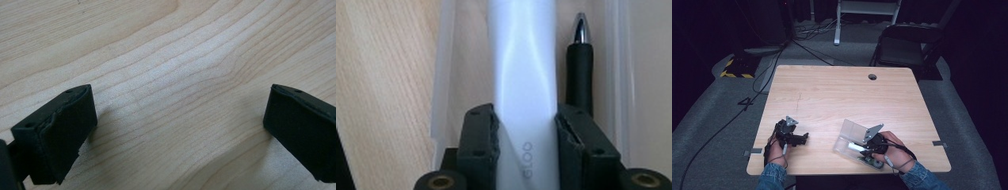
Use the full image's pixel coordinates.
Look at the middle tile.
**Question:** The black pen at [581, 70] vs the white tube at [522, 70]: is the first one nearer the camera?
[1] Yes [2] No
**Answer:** [2]

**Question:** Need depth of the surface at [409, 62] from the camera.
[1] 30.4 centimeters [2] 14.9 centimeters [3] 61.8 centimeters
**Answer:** [2]

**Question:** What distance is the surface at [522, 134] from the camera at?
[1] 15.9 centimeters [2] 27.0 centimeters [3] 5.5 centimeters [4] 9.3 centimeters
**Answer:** [4]

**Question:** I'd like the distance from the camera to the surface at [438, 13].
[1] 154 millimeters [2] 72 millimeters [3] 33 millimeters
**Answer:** [1]

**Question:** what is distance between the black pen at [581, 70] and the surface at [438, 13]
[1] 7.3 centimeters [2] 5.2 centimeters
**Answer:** [1]

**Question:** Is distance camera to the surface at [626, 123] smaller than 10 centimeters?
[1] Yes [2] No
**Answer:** [2]

